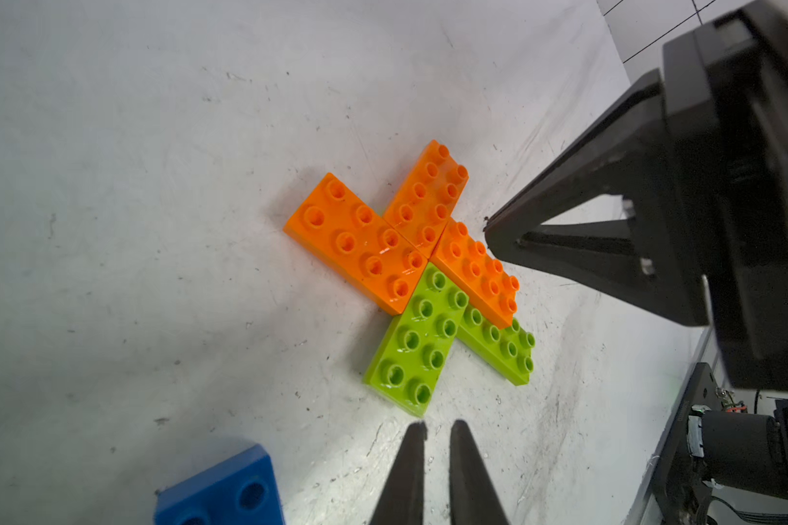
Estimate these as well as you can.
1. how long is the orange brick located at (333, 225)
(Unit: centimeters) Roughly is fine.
6
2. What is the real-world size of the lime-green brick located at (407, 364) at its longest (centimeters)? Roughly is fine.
6
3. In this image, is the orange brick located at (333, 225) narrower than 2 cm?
no
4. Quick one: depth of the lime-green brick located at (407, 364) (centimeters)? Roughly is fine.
15
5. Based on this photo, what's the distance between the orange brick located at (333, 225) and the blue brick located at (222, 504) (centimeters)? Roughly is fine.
10
